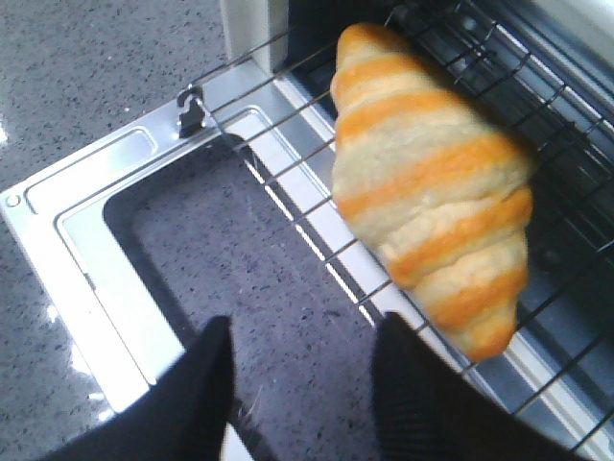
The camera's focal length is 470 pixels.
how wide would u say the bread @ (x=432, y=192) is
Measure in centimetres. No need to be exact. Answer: 7 cm
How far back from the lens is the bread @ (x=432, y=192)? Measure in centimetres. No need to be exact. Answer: 17 cm
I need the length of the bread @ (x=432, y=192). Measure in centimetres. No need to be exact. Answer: 11 cm
